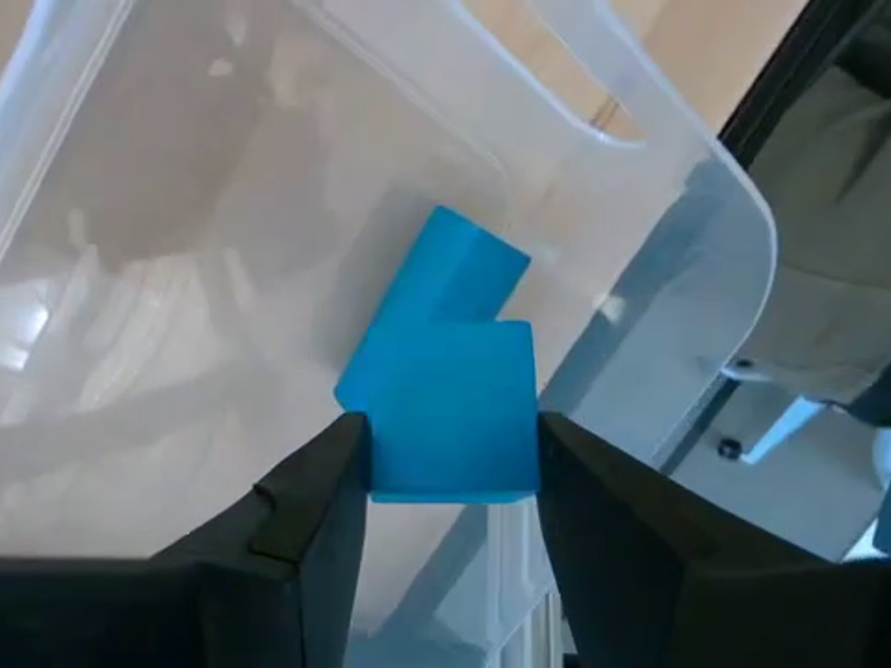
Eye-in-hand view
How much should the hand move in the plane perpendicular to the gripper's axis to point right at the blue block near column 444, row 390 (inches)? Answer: left: 0.1, up: 0.4
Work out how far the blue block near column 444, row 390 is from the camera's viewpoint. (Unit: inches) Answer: 4.1
